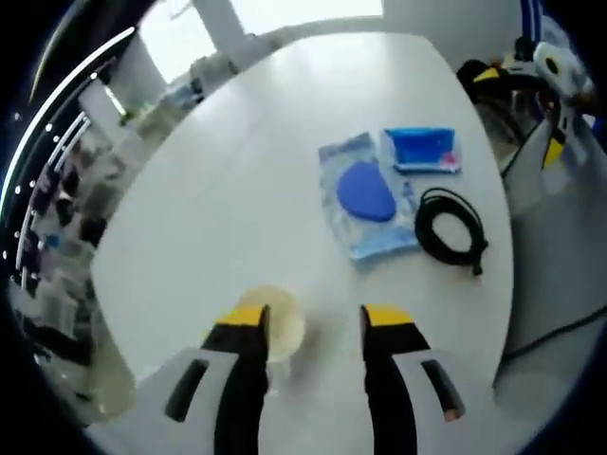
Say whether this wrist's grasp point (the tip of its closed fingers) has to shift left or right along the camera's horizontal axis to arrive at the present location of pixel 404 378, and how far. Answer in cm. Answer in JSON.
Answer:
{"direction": "right", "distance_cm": 3.4}

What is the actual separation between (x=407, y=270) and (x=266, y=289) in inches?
6.59

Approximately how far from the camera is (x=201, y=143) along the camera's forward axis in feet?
1.743

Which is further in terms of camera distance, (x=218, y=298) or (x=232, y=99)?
(x=232, y=99)

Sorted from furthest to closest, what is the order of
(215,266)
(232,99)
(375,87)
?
(232,99) > (375,87) > (215,266)

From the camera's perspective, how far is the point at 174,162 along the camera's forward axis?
53.2 cm

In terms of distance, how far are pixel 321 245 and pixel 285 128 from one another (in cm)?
31.5

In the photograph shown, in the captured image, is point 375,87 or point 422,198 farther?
point 375,87

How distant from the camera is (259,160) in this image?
39.6 centimetres

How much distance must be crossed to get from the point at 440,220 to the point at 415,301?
4.74 inches

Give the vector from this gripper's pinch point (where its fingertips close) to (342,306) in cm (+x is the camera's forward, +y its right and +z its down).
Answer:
(9.9, 3.9, 4.9)

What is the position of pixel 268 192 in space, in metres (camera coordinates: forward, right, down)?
(0.342, -0.075, -0.052)

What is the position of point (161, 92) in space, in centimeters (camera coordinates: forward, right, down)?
(205.2, -244.5, -212.2)

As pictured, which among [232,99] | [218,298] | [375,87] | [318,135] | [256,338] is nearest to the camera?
[256,338]

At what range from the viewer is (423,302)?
0.200 metres

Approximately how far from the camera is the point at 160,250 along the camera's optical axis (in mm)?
345

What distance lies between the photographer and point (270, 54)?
3.745 ft

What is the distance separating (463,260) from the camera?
188 millimetres

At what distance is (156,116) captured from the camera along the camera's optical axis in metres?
1.995

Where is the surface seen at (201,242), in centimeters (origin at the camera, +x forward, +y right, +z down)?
(32.5, -20.0, 3.5)

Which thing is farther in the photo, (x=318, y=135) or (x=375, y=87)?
(x=375, y=87)

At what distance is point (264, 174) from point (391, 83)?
0.476 metres

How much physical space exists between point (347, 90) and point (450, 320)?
0.587m

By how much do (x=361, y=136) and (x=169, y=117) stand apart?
320.5cm

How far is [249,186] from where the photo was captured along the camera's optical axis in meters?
0.363

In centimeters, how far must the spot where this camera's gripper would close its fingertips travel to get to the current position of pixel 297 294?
12.7

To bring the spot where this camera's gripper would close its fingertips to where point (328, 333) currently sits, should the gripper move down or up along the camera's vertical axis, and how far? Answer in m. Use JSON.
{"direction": "down", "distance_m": 0.079}
